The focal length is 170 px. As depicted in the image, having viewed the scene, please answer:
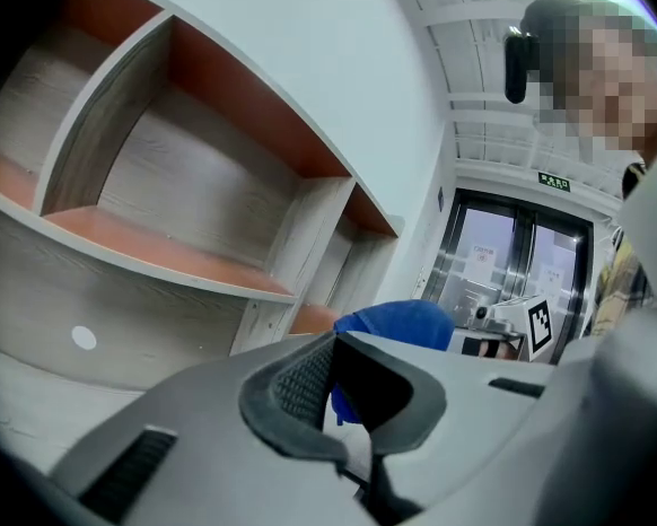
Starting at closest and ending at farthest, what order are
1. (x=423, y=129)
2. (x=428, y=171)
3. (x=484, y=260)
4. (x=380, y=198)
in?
1. (x=380, y=198)
2. (x=423, y=129)
3. (x=428, y=171)
4. (x=484, y=260)

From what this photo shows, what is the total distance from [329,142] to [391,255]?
0.329 metres

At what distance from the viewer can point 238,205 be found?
26.8 cm

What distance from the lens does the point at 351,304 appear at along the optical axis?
0.475m

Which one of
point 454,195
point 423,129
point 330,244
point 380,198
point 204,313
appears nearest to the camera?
point 204,313

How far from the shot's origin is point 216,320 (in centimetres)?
29.4

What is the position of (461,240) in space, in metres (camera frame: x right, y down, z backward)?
(1.622, -0.253, -1.744)

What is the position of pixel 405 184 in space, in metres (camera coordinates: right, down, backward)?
(0.348, -0.353, -0.678)

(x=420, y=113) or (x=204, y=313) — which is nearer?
(x=204, y=313)

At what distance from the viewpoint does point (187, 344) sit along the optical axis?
26.4 centimetres

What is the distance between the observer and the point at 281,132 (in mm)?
198

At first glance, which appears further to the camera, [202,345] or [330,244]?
[330,244]

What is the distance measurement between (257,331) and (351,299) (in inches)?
10.65

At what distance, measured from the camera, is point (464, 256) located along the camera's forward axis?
169.4 centimetres

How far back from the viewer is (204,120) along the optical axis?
176mm

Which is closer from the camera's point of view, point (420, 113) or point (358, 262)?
point (358, 262)

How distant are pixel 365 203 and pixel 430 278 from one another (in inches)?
74.86

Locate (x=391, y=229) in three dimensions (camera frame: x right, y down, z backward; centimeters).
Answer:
(15.6, -8.3, -40.4)

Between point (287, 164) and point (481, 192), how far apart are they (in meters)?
2.530

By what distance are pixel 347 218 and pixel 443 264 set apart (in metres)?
1.895

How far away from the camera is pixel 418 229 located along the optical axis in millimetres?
1059

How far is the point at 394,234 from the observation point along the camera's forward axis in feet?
1.394

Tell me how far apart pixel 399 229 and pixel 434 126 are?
92.6 cm
